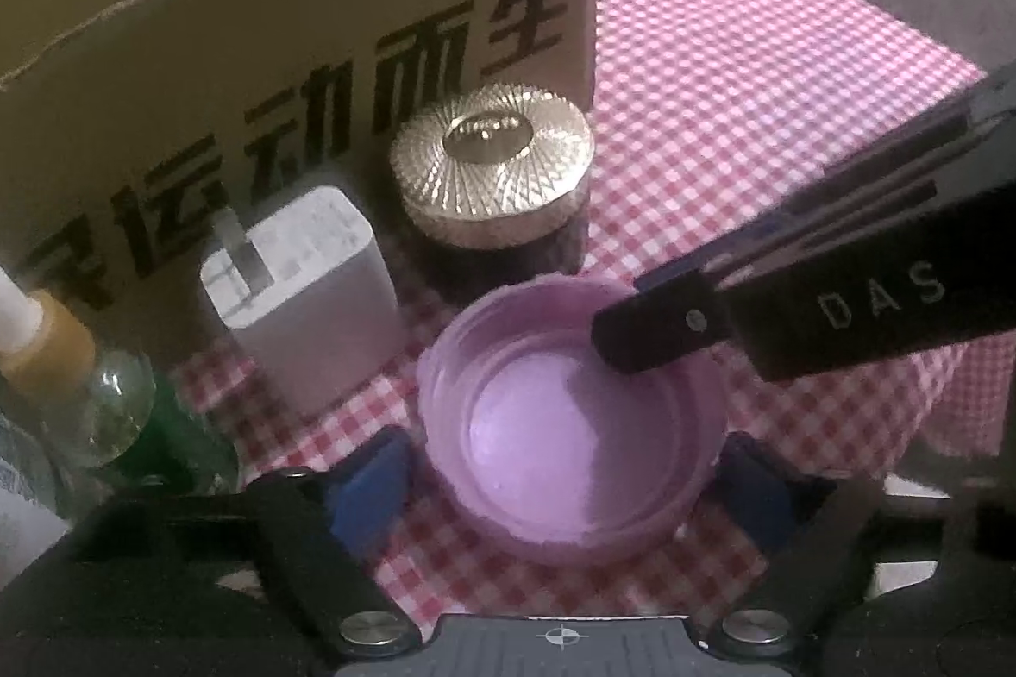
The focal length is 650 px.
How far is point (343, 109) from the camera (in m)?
0.163
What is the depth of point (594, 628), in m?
0.060
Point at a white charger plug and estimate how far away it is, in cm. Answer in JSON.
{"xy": [302, 291], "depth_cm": 13.9}
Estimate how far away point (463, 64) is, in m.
0.183
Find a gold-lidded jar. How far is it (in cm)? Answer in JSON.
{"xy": [493, 166], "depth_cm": 16.4}
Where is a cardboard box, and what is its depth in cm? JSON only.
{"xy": [229, 26], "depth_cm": 12.3}
